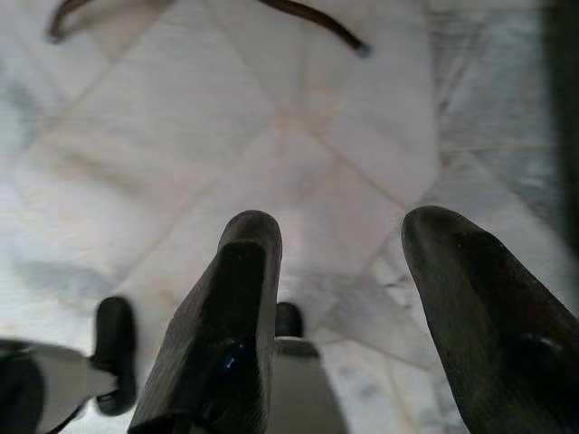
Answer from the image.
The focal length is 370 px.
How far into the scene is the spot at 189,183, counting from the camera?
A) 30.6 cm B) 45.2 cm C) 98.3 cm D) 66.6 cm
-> D)
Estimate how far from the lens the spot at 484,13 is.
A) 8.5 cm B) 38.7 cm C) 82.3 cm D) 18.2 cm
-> C)
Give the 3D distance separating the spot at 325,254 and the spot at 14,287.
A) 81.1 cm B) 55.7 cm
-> B)
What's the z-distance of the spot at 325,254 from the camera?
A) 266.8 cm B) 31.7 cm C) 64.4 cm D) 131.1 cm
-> C)
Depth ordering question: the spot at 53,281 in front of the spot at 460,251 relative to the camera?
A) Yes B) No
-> B)
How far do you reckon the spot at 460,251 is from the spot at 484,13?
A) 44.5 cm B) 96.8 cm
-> B)
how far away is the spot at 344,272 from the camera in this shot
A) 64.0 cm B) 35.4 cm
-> A)
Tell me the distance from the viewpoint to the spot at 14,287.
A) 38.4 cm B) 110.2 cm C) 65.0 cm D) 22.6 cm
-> C)
